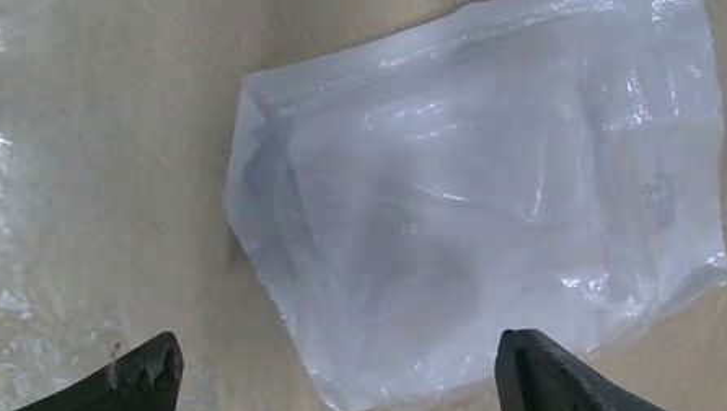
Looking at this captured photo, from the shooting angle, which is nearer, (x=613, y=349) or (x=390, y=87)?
(x=390, y=87)

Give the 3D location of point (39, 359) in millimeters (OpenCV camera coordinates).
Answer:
(-81, 39, 177)

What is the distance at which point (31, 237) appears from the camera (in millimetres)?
161

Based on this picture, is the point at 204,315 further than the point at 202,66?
Yes

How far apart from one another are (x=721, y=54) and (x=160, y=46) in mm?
121

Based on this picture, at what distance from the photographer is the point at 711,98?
0.517 feet

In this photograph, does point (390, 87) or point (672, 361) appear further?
point (672, 361)

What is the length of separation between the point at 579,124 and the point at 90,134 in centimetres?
10.6

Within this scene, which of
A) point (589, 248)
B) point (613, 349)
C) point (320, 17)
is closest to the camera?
point (320, 17)

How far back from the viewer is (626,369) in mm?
195

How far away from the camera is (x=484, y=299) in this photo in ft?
0.57

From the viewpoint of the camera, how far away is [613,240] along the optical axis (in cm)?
17.0

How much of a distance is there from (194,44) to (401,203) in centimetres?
5.7

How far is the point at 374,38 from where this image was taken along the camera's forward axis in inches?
5.77

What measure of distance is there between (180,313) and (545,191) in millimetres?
93

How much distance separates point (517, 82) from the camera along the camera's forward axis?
15.3 cm

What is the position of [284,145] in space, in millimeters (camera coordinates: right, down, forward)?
(-17, -13, 155)

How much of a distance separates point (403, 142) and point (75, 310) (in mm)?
89

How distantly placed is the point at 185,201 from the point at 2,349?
0.206ft

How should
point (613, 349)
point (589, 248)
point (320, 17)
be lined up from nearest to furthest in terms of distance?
1. point (320, 17)
2. point (589, 248)
3. point (613, 349)

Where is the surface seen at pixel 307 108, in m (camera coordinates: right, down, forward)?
(-0.012, -0.021, 0.152)

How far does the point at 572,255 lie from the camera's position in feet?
0.56

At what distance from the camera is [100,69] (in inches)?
5.72
